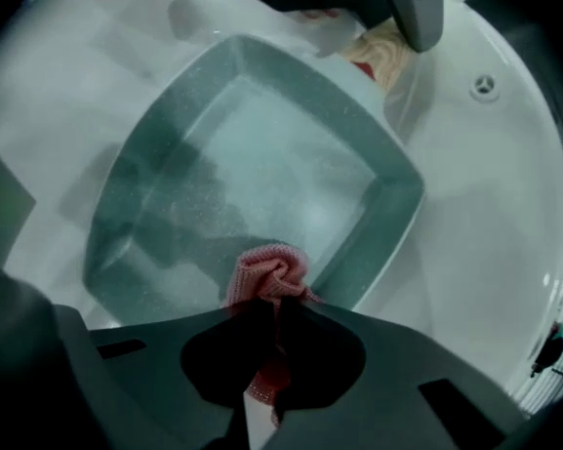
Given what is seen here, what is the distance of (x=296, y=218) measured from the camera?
3.93 inches

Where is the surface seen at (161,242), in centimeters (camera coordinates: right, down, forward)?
(-9.8, 1.5, 10.1)

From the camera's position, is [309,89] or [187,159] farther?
[187,159]

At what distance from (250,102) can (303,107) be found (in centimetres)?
3.7

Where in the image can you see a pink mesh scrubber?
(269, 276)

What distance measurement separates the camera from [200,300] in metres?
0.110

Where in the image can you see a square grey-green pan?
(253, 163)

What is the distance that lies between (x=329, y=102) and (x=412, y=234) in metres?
0.112

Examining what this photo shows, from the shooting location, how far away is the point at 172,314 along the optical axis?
113mm

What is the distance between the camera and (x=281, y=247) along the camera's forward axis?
0.343 feet

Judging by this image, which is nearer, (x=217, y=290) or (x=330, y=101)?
(x=330, y=101)

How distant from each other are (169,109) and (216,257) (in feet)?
0.346

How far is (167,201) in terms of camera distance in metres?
0.095

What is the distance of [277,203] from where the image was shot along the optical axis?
0.098 metres

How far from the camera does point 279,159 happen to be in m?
0.092

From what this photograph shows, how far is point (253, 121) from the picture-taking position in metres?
0.086

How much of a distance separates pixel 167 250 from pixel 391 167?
0.174m

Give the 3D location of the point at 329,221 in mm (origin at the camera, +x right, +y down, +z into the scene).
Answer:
(34, -3, 101)
